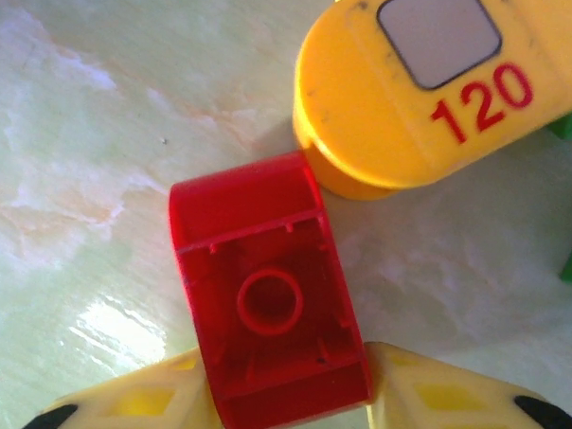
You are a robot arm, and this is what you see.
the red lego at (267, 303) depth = 7.8 cm
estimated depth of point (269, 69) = 9.9 cm
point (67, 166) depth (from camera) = 9.8 cm
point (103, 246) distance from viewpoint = 9.7 cm
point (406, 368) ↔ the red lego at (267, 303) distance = 3.1 cm
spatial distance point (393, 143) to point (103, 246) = 7.7 cm
